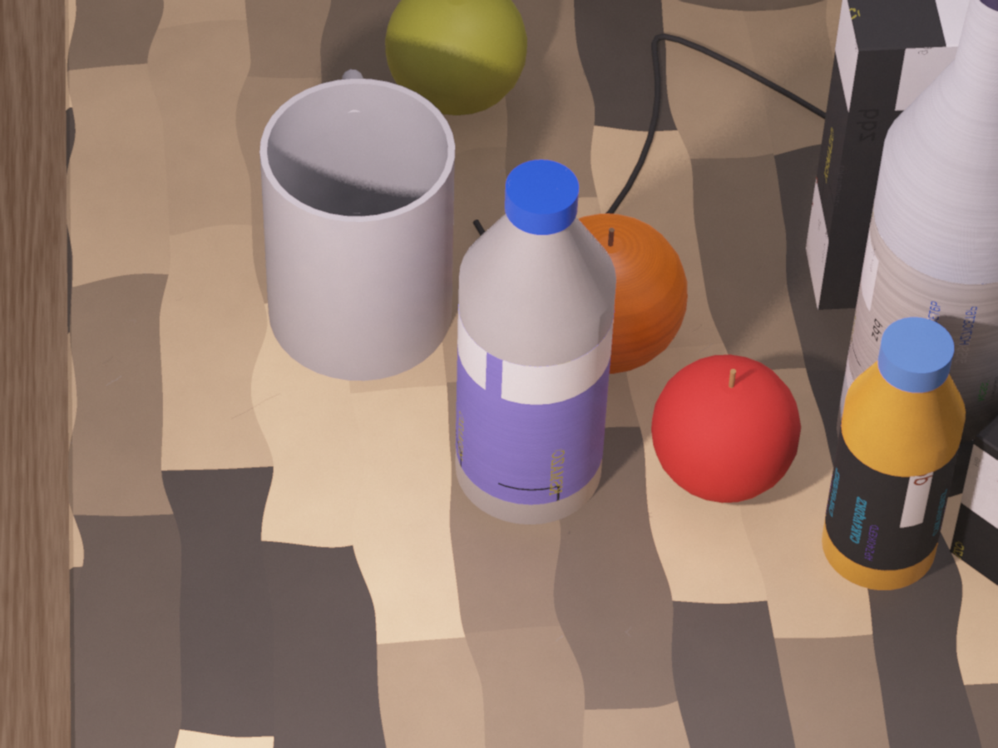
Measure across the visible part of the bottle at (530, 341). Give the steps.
Physical span ~ 6.5 cm
Edges: (458, 339), (611, 344)
Span in pixels = sqrt((611 - 458)**2 + (344 - 339)**2) = 153 px
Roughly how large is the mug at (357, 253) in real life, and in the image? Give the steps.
Physical span ~ 14.2 cm
Edges: (357, 71), (357, 380)
Span in pixels = 380 - 71 = 309 px
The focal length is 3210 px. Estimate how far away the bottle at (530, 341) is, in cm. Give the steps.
Depth = focal length * physical span / span in pixels = 3210 * 6.5 / 153 = 136.4 cm
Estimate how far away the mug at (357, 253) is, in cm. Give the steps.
Depth = focal length * physical span / span in pixels = 3210 * 14.2 / 309 = 147.5 cm
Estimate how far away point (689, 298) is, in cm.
152.2
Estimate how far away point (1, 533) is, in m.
2.291
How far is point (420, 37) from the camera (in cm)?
154.9
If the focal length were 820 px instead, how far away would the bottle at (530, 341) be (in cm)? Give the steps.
Depth = focal length * physical span / span in pixels = 820 * 6.5 / 153 = 34.8 cm
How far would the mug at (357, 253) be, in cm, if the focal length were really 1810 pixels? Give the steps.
Depth = focal length * physical span / span in pixels = 1810 * 14.2 / 309 = 83.2 cm
